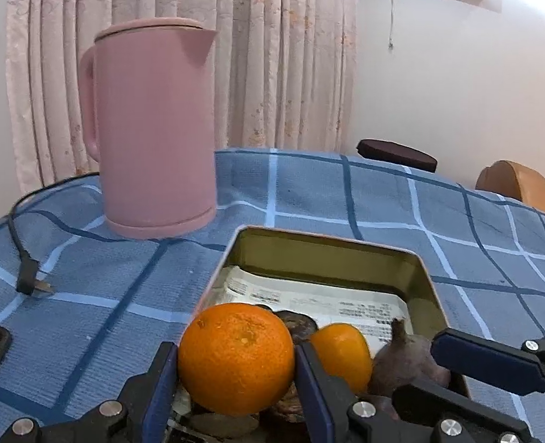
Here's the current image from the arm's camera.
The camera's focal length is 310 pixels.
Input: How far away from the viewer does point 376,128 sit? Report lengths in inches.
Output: 100
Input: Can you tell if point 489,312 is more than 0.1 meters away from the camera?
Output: Yes.
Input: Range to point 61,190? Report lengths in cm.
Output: 35
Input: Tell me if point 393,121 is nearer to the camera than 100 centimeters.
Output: No.
